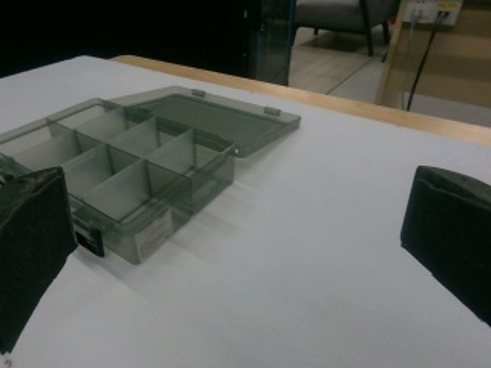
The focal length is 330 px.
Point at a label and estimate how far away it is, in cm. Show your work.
Location: (155, 233)
Edge pixels: (138, 248), (171, 218)
Span in pixels = √((171 − 138)² + (248 − 218)²) = 45 px
Real span ≈ 3.3 cm
Distance from the camera = focal length × real span / span in pixels = 330 × 3.3 / 45 = 24.2 cm
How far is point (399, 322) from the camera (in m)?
0.194
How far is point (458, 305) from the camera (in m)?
0.202
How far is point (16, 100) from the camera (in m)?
0.497
